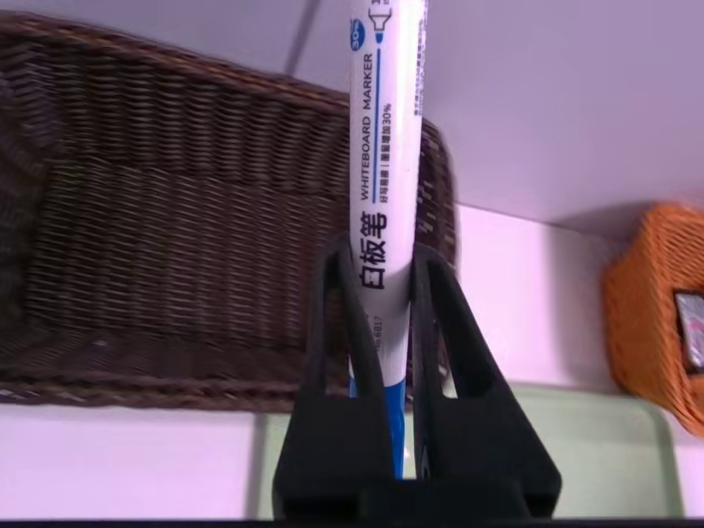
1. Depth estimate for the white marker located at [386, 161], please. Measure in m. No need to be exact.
Approximately 0.10 metres.
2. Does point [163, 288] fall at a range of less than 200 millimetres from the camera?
No.
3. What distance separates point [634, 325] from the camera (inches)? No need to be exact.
Approximately 17 inches.
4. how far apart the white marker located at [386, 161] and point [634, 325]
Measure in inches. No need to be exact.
Approximately 16 inches.
